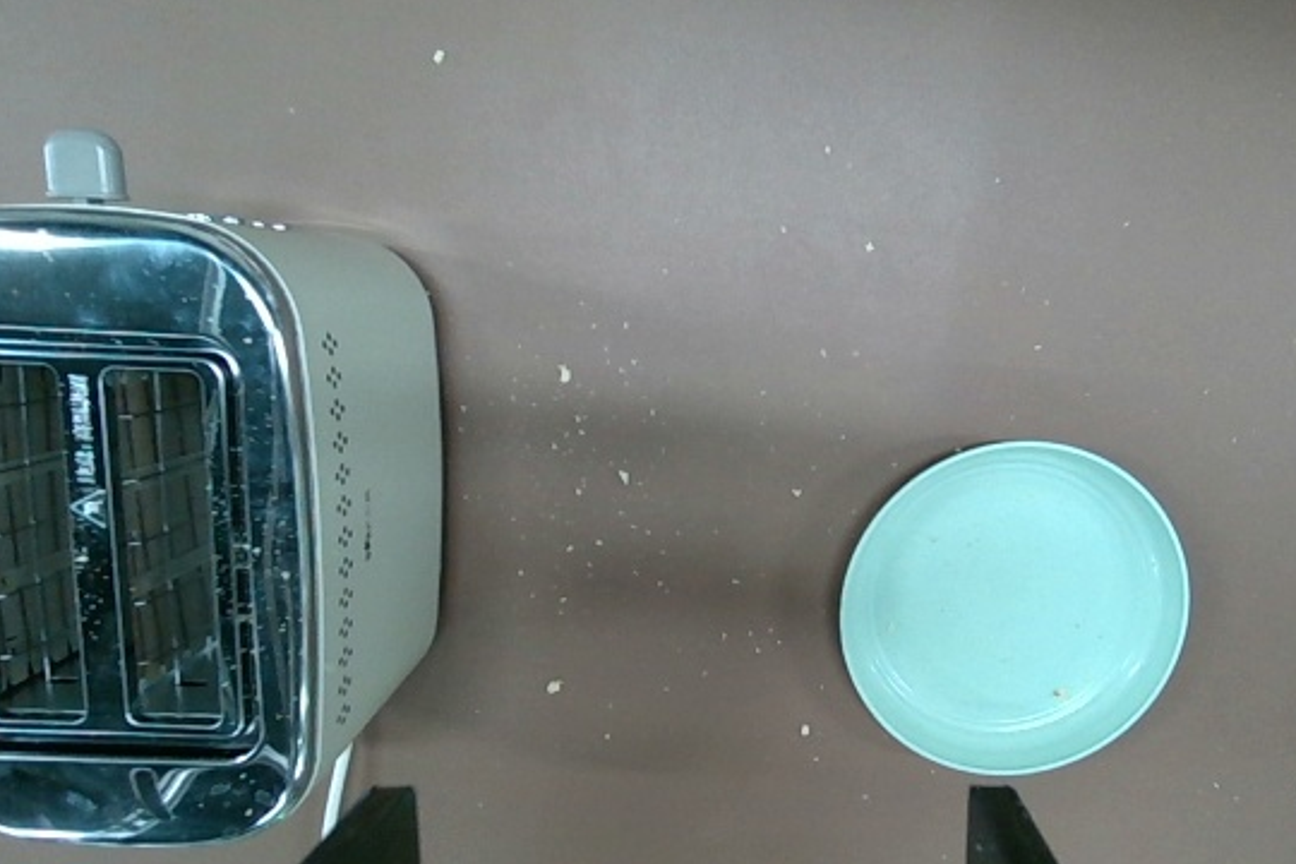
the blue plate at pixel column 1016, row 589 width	20.0 centimetres
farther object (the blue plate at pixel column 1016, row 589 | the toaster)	the blue plate
